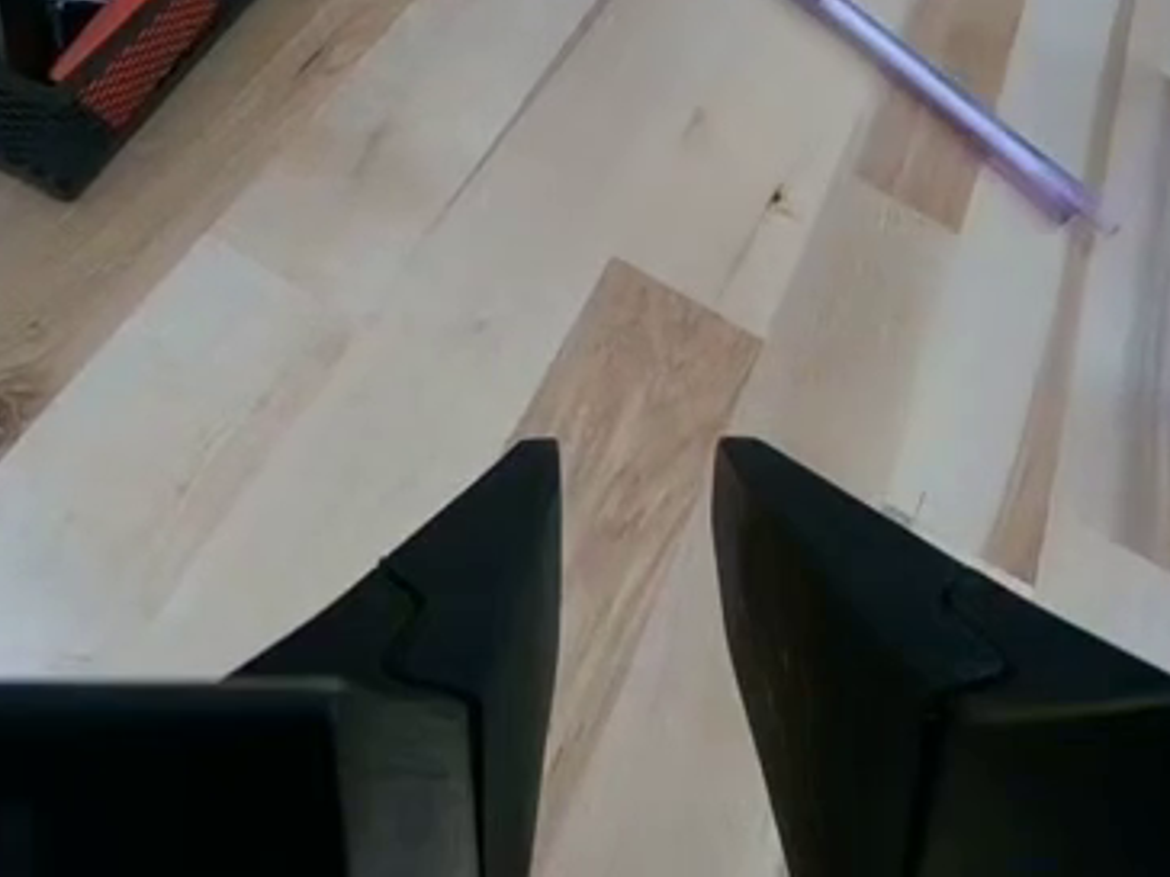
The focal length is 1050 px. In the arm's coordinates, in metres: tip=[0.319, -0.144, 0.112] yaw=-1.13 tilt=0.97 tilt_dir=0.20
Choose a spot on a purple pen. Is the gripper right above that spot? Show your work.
Purple pen: at (940, 88)
Spot straight below the gripper: (407, 722)
Error right in the image ≈ 0.162 m
Error up in the image ≈ 0.209 m
Image right, in the arm's axes = (cos(yaw), sin(yaw)) = (cos(-1.13), sin(-1.13)) = (0.427, -0.904)
Image up, in the arm's axes = (-sin(yaw), cos(yaw)) = (0.904, 0.427)
Move = error right × image right + error up × image up = 0.162 × (0.427, -0.904) + 0.209 × (0.904, 0.427) = (0.258, -0.057) m
Goal = tip + move = (0.319, -0.144) + (0.258, -0.057) = (0.577, -0.201) m
Length of the move = √(0.258² + (-0.057)²) = 0.264 m
Lined up (within 0.02 m)? 0.264 ≥ 0.02, so no
